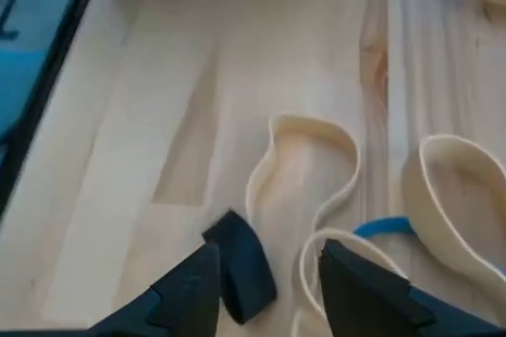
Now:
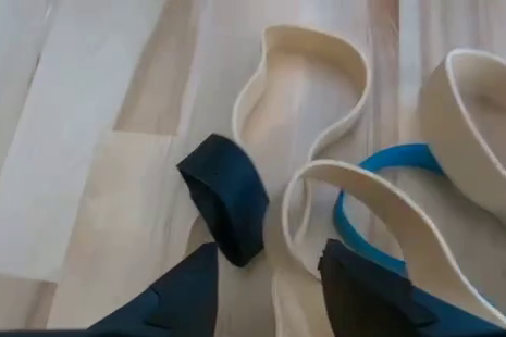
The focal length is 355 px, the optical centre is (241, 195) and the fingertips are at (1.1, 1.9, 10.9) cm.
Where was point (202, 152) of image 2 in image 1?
[222, 224]
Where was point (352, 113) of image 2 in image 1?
[347, 187]
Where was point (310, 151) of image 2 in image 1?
[311, 223]
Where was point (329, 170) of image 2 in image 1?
[330, 235]
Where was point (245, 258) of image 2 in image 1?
[248, 315]
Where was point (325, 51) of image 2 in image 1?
[325, 136]
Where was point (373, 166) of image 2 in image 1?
[366, 234]
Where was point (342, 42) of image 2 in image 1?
[337, 129]
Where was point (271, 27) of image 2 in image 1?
[277, 119]
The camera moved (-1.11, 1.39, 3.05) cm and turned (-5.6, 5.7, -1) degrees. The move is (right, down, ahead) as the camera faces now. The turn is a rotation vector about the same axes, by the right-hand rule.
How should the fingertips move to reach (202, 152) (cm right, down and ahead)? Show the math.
Match in image 1: (222, 224)
Lens distortion: small
Corrected for the turn = (222, 224) rotated by (5.6, -5.7, 1) degrees = (186, 189)
Shift in y = 189 - 152 = 37 px
Pixels from centre = 189 - 195 = -6 px
Depth = (focal length * move down - pixels from centre * move ahead) / shift = (355 * 1.39 - (-6) * 3.05) / 37 = (493.45 - (-18.3)) / 37 = 511.75 / 37 = 13.8 cm
Right of the camera = (x - centre x) * depth / focal length = (202 - 241) * 13.8 / 355 = -1.5 cm
Down from the camera = (y - centre y) * depth / focal length = (152 - 195) * 13.8 / 355 = -1.7 cm
From the fingertips = (right, down, depth) - fingertips = (-1.5, -1.7, 13.8) - (1.1, 1.9, 10.9) = (-2.6, -3.6, 2.9) cm
Between the fingers? no
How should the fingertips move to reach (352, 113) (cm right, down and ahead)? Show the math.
Match in image 1: (347, 187)
Lens distortion: small
Corrected for the turn = (347, 187) rotated by (5.6, -5.7, 1) degrees = (310, 154)
Shift in x = 310 - 352 = -42 px
Pixels from centre = 310 - 241 = 69 px
Depth = (focal length * move right - pixels from centre * move ahead) / shift = (355 * (-1.11) - 69 * 3.05) / (-42) = (-394.05 - 210.45) / (-42) = -604.5 / (-42) = 14.4 cm
Right of the camera = (x - centre x) * depth / focal length = (352 - 241) * 14.4 / 355 = 4.5 cm
Down from the camera = (y - centre y) * depth / focal length = (113 - 195) * 14.4 / 355 = -3.3 cm
From the fingertips = (right, down, depth) - fingertips = (4.5, -3.3, 14.4) - (1.1, 1.9, 10.9) = (3.4, -5.2, 3.5) cm
Between the fingers? no
